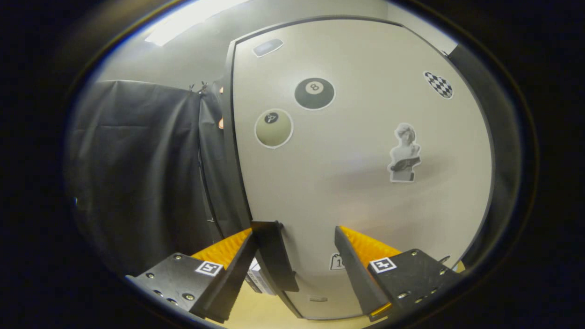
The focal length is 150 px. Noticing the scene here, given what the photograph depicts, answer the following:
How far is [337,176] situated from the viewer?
0.131 meters

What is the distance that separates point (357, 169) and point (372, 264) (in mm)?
90

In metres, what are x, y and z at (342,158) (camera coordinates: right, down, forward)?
(0.043, -0.007, 0.129)

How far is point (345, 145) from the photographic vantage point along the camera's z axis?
0.127 metres

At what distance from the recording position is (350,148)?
0.415 feet

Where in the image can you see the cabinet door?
(360, 182)

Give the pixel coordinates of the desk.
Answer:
[266,313]

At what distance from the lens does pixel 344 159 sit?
128 millimetres

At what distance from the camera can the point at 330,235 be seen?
13.5 centimetres

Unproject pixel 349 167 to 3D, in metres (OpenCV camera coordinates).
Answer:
(0.049, 0.002, 0.128)

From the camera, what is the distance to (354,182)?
127 millimetres

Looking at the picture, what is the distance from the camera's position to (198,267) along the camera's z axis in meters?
0.059

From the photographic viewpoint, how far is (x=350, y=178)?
12.8 centimetres
